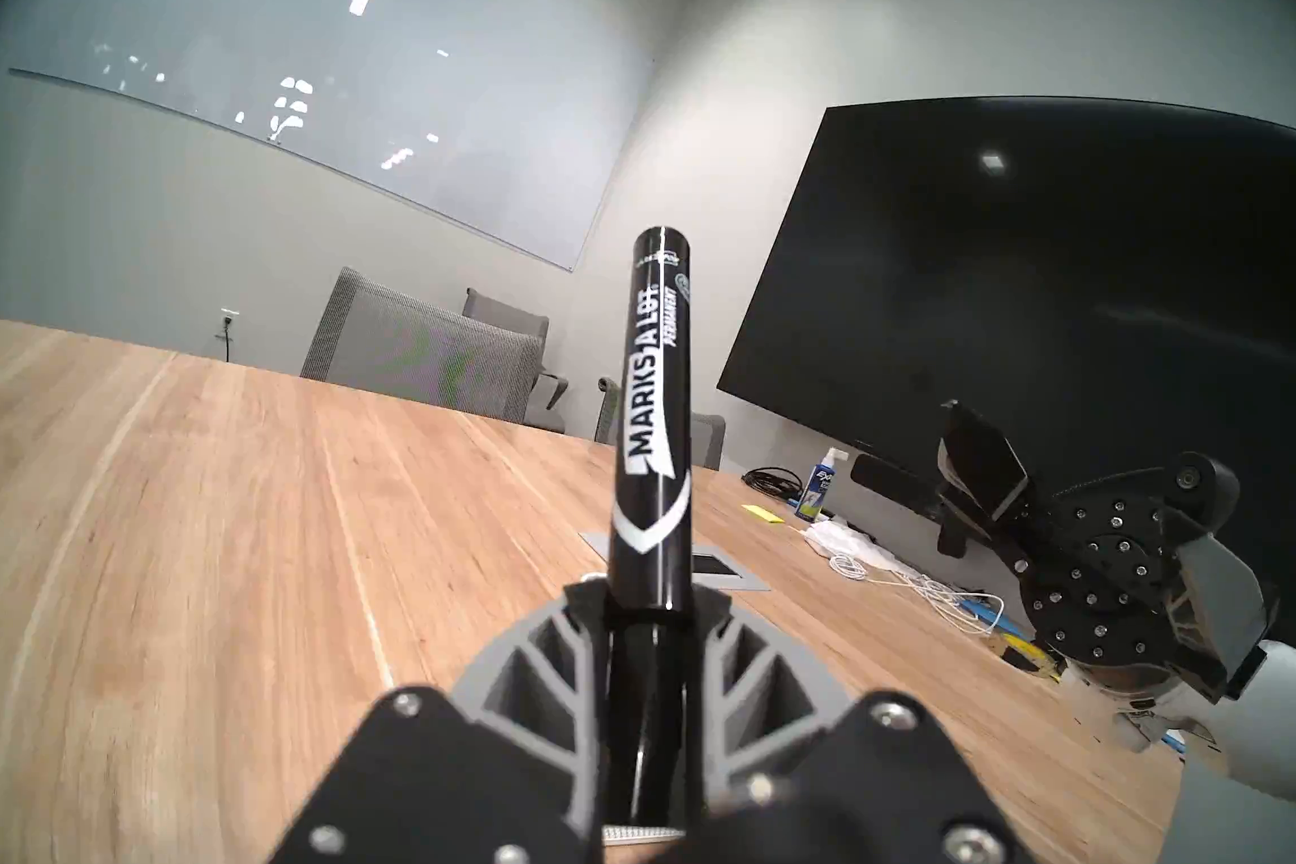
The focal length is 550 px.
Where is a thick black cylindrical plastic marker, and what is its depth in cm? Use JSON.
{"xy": [648, 570], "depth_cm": 11.4}
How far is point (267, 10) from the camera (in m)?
1.704
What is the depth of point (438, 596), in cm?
41.6
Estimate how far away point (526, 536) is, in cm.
59.3
